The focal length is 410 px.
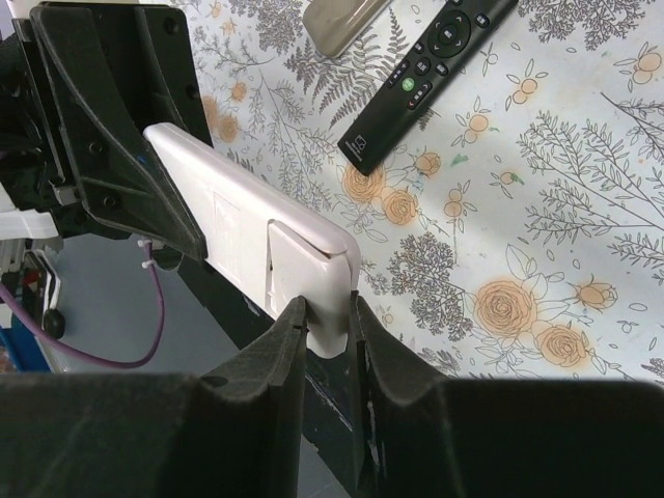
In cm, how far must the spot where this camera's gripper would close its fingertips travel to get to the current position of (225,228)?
5.7

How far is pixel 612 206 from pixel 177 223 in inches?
9.53

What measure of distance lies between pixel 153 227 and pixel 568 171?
24.4 cm

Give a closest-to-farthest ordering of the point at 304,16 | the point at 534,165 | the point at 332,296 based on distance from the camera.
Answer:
the point at 332,296
the point at 534,165
the point at 304,16

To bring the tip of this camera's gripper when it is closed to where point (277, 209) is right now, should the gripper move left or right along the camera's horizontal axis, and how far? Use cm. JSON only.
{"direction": "left", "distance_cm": 1.8}

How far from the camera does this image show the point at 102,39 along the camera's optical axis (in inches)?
7.58

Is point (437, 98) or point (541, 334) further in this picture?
point (437, 98)

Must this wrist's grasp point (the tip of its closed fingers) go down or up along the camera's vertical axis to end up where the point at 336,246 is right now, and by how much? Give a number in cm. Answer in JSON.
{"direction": "up", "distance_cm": 2.1}

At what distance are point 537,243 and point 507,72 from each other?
11.3 centimetres

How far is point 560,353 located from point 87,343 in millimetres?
703

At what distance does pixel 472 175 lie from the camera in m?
0.283

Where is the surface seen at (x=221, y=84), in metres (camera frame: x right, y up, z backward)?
(-0.116, 0.177, -0.425)

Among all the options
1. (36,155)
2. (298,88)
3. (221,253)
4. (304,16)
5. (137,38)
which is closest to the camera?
(221,253)

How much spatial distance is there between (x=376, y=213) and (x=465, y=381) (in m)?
0.301

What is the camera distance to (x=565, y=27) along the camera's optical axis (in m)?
0.243

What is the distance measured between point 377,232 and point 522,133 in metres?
0.127

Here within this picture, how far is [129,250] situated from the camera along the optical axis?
22.44 inches

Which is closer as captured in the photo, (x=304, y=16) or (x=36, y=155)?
(x=36, y=155)

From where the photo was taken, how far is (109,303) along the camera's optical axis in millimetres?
620

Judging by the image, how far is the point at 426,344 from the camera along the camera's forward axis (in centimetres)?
31.6

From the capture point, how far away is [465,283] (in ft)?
0.964

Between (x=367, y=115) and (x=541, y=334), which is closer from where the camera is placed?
(x=541, y=334)

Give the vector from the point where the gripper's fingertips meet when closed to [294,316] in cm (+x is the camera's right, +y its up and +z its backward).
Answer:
(-1.0, 0.0, 2.9)

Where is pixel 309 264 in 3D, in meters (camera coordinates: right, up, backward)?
(-0.008, -0.004, -0.138)

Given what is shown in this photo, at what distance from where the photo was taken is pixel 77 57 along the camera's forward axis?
17.7 cm

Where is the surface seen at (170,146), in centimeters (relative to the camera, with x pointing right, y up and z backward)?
(-7.2, 4.8, -18.2)

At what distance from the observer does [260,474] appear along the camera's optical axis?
0.066 metres
